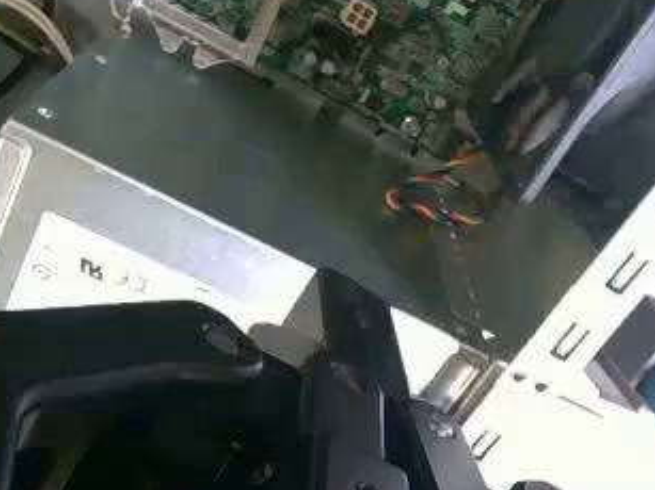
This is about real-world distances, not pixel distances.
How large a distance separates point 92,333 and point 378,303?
69 millimetres

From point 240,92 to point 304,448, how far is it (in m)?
0.238

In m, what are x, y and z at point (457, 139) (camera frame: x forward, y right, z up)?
(0.350, 0.053, 0.042)

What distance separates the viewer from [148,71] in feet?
0.933

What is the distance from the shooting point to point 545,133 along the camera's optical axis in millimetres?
219

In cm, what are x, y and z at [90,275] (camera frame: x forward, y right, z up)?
(22.1, -6.2, -0.8)

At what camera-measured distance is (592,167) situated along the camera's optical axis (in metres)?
0.214

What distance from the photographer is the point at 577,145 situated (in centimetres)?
21.2

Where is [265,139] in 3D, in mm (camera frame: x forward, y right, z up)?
(289, -21, 35)

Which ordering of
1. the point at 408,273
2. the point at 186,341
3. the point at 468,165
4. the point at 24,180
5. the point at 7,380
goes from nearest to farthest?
the point at 7,380, the point at 186,341, the point at 24,180, the point at 408,273, the point at 468,165

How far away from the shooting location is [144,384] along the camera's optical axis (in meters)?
0.094

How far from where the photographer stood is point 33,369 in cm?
8.6

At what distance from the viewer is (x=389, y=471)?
0.316 feet

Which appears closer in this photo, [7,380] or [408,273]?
[7,380]

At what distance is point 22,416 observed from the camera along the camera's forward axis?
0.266ft

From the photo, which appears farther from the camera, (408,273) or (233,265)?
(408,273)

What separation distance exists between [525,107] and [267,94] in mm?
123

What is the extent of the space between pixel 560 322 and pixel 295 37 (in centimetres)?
17.6

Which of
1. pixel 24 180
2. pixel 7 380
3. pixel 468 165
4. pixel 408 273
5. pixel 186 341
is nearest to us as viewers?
pixel 7 380

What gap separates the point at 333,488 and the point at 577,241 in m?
0.149

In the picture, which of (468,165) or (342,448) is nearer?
(342,448)

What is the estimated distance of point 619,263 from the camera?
0.203 m

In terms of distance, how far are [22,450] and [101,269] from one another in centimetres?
13.8
